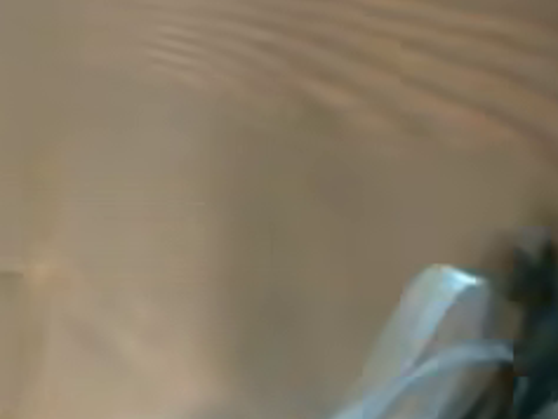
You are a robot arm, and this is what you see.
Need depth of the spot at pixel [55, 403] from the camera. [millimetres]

856 millimetres

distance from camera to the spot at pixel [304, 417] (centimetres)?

39.3 centimetres

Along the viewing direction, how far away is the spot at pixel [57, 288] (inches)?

34.0 inches

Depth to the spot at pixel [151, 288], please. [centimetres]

60.8 centimetres

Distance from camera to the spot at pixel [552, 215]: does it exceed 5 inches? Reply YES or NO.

YES

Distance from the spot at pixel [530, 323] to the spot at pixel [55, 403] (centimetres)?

70.1 centimetres

